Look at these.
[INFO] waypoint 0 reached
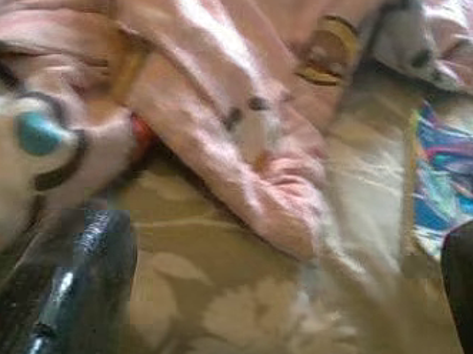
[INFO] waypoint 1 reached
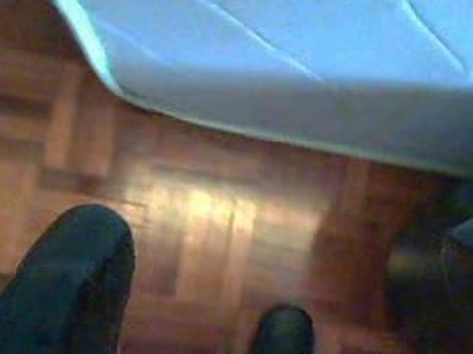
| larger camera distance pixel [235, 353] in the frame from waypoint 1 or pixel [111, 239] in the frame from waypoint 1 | pixel [235, 353] in the frame from waypoint 1 |
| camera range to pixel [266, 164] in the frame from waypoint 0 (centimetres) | 41 |
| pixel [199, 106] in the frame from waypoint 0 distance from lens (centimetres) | 40 |
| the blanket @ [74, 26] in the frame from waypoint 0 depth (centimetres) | 42 |
